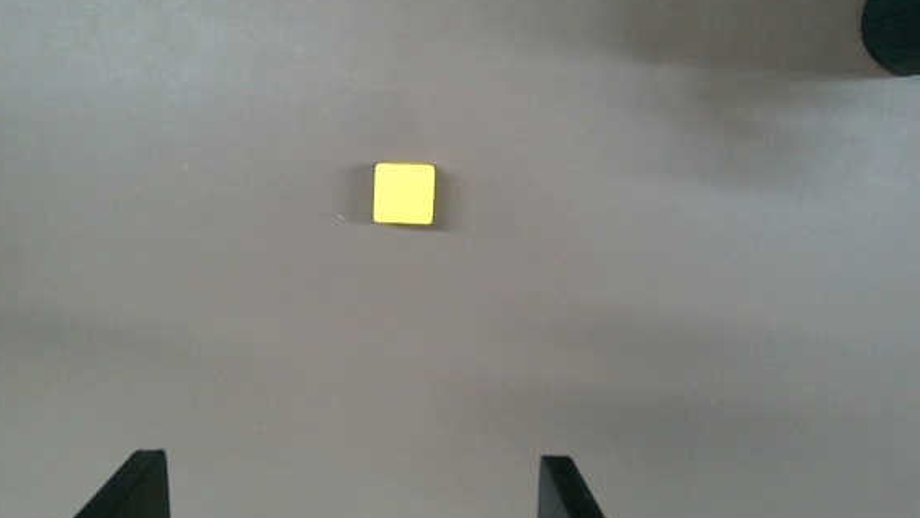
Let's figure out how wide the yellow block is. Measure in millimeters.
49 millimeters
